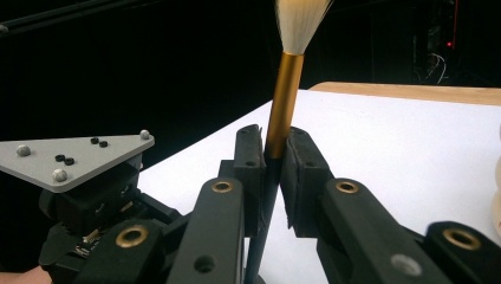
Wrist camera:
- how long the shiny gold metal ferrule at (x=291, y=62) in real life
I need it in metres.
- 0.038 m.
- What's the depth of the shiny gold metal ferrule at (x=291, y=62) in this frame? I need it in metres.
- 0.084 m.
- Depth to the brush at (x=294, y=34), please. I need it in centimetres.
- 8.0 cm.
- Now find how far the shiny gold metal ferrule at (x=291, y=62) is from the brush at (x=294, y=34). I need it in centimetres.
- 0.8 cm.
